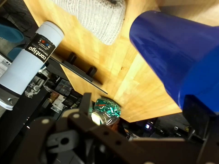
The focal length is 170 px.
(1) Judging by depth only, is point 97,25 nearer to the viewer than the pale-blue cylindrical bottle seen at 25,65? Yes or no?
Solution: Yes.
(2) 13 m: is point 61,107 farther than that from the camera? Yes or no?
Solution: No.
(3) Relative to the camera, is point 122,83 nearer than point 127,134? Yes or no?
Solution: Yes.
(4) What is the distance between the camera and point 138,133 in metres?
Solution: 4.908 m.
